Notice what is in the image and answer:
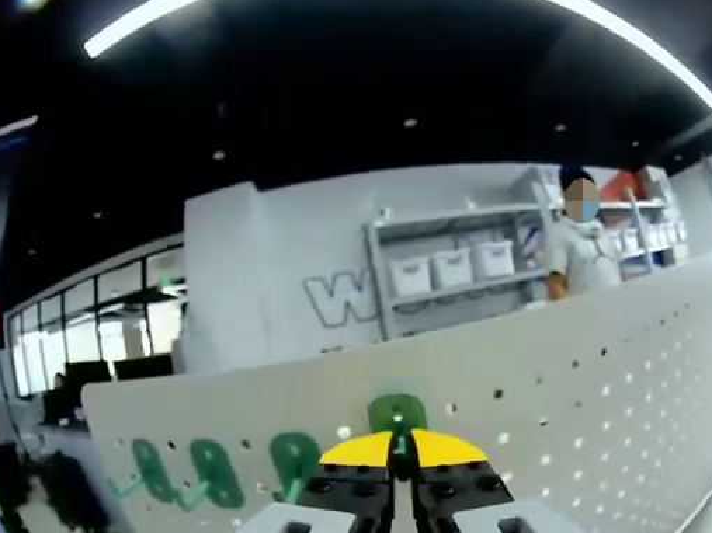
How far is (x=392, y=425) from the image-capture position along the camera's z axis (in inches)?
4.36

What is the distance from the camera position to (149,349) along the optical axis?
2897 mm

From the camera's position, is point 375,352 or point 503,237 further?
point 503,237

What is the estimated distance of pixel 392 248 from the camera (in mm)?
2645

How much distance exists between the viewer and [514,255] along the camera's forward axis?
8.524 feet

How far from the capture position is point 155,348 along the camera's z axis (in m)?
2.90

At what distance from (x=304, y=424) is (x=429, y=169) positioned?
9.849 ft

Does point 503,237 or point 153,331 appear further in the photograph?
point 153,331

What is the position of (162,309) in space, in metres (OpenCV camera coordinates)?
(-2.365, 0.449, 3.037)

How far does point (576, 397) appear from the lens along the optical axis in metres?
0.12

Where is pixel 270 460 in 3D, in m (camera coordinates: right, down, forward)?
(-0.046, 0.094, 0.121)

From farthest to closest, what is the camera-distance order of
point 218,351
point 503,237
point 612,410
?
point 503,237 → point 218,351 → point 612,410

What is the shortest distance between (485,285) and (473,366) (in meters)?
2.04

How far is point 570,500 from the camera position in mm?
107

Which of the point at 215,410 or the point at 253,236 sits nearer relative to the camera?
the point at 215,410

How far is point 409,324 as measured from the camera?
2.29 m

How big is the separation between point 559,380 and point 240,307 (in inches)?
98.98

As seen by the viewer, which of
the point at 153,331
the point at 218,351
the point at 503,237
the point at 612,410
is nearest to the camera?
the point at 612,410

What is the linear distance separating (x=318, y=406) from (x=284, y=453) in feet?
0.10

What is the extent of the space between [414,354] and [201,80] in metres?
2.21

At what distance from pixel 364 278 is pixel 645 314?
2502 millimetres

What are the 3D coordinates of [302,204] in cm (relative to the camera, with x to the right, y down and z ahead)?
(-51.1, -59.0, 275.9)

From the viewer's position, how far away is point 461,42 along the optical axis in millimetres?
1563
